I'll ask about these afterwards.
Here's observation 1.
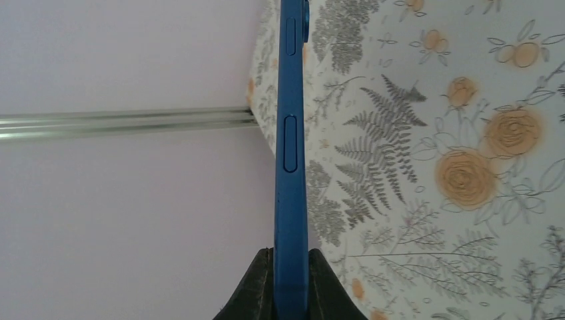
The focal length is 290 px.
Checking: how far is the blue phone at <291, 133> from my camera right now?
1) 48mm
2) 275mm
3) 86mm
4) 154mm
3) 86mm

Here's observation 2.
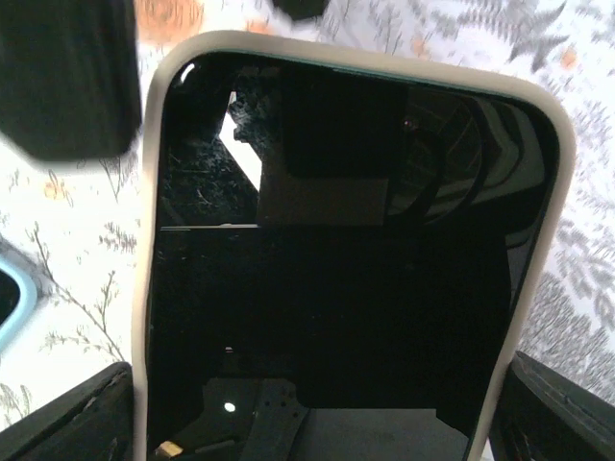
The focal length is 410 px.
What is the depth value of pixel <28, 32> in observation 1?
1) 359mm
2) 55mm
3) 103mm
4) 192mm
1) 359mm

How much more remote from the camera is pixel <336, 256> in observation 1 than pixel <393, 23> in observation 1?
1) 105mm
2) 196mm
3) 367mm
1) 105mm

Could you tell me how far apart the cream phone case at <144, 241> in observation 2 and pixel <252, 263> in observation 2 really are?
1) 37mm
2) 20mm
2) 20mm

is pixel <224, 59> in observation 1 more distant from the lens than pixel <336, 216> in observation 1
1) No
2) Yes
2) Yes

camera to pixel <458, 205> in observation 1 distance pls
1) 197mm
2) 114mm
1) 197mm

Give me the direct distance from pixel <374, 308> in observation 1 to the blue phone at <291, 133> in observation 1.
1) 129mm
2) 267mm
2) 267mm

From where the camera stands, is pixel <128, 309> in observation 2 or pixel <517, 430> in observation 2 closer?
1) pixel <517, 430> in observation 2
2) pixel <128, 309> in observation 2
1) pixel <517, 430> in observation 2

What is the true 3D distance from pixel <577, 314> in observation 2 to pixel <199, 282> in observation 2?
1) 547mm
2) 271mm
2) 271mm

